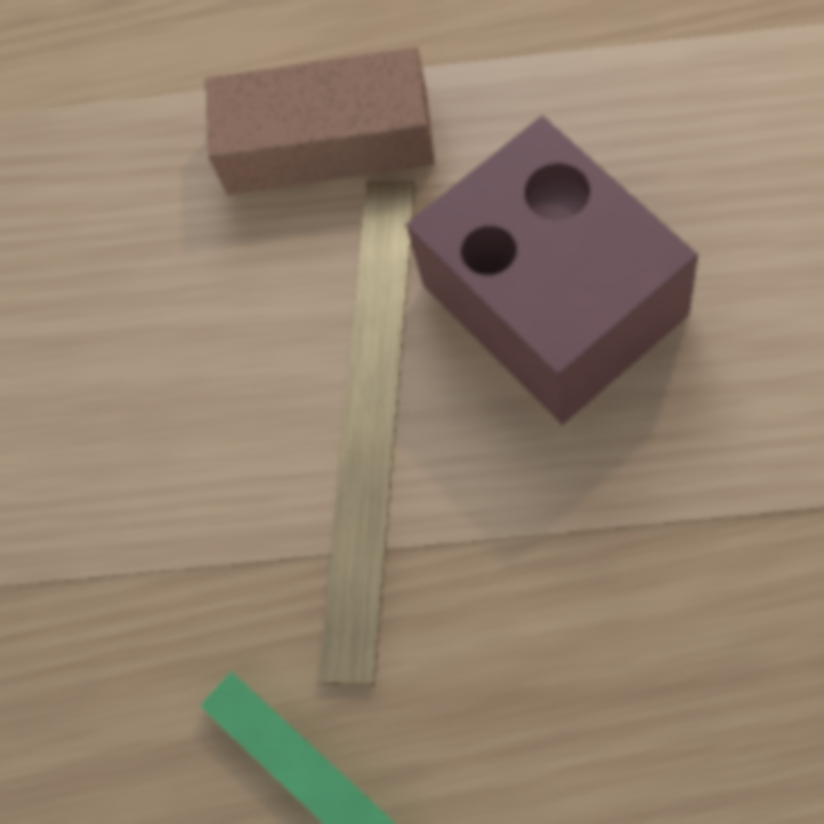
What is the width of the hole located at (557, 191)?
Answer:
approximately 1.3 inches
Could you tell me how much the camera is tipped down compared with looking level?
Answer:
approximately 67 degrees
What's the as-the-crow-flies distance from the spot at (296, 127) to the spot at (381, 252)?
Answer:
approximately 3.1 inches
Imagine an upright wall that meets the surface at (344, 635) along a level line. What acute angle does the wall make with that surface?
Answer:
approximately 90 degrees
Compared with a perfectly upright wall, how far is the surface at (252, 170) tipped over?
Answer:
approximately 0 degrees
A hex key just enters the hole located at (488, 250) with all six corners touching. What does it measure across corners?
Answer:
approximately 1.1 inches
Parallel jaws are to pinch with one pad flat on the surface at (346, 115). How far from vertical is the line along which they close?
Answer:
approximately 0 degrees
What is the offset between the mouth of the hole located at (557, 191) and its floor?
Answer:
approximately 0.6 inches
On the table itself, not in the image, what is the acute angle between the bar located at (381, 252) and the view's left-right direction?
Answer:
approximately 86 degrees
